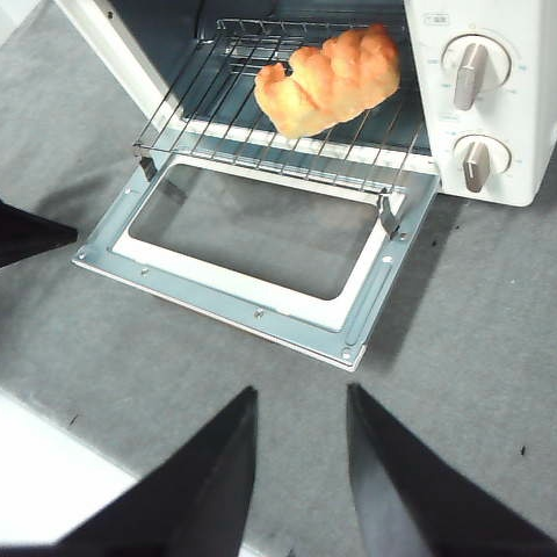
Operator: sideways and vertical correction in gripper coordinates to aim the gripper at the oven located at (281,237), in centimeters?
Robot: 1.6 centimeters to the left / 6.4 centimeters down.
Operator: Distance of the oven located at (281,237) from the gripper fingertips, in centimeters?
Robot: 35.1 centimeters.
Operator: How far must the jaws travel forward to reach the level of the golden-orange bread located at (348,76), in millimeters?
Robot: 286 millimeters.
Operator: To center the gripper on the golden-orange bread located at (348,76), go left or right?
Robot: Right.
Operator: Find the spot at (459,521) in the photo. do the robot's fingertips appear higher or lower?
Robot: Higher.
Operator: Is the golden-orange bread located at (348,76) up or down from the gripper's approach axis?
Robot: Up.
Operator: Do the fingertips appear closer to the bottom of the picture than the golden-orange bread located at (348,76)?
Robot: Yes.
